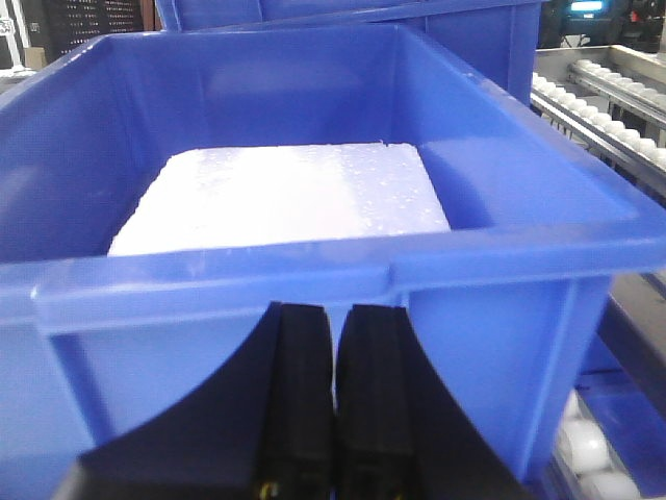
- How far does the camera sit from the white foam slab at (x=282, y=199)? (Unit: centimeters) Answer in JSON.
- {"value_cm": 42.2}
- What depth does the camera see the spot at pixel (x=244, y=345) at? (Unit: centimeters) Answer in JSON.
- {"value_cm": 9.9}
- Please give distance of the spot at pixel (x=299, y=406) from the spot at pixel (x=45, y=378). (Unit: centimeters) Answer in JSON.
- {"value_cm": 18.6}
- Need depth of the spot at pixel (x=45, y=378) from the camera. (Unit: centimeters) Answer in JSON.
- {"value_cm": 22.3}
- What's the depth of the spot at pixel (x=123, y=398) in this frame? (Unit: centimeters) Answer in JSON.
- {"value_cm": 23.3}
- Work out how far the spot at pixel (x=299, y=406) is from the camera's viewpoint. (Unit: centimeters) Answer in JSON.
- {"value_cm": 8.2}
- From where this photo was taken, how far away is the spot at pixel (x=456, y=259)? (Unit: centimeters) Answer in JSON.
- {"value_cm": 19.8}
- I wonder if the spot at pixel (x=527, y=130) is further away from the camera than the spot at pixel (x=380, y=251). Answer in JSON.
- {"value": true}
